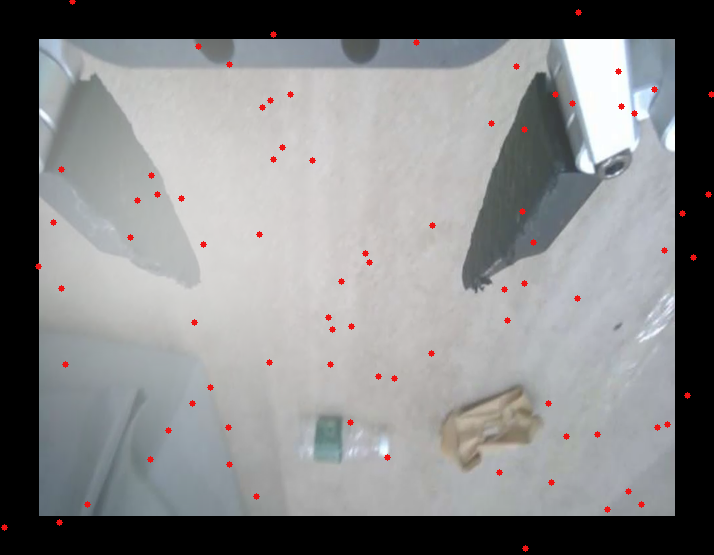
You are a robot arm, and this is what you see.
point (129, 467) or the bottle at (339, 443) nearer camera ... point (129, 467)
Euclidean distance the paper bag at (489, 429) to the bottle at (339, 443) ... 27 centimeters
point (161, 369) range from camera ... 55 centimeters
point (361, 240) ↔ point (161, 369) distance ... 39 centimeters
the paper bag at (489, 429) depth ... 55 centimeters
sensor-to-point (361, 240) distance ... 43 centimeters
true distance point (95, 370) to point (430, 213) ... 56 centimeters
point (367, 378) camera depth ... 57 centimeters
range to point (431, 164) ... 37 centimeters
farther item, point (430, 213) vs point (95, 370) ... point (95, 370)
